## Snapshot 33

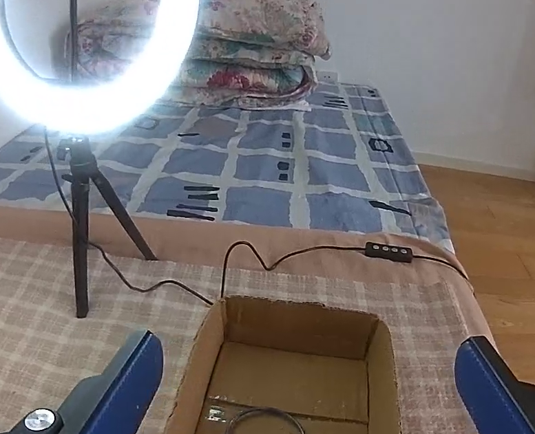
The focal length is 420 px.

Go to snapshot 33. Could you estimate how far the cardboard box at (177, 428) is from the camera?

30.2 centimetres

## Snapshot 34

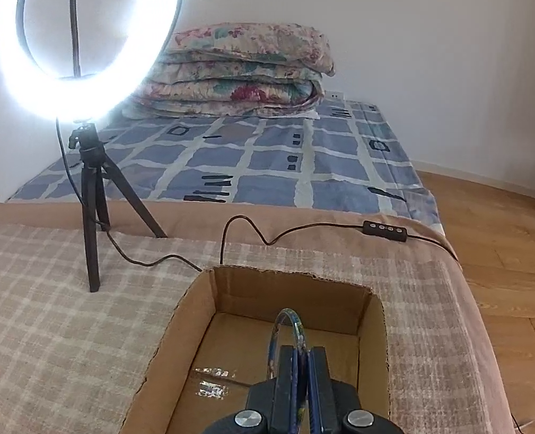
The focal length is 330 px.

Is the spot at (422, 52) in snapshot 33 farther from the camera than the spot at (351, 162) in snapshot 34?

yes

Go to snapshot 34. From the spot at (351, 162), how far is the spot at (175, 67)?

67.5 centimetres

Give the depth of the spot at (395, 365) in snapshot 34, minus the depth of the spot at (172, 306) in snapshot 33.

-20.6 centimetres

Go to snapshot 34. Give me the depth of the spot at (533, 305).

75.9 centimetres

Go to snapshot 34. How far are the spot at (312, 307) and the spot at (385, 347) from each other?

9.5 centimetres

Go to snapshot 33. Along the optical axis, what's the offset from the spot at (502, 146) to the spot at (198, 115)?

-53.3 centimetres

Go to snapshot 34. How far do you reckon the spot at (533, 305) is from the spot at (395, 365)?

87.4 centimetres

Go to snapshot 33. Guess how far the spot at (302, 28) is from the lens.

99.5 centimetres

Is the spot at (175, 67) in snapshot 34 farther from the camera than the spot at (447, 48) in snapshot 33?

no

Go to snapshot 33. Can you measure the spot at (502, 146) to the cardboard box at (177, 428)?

178.6 centimetres

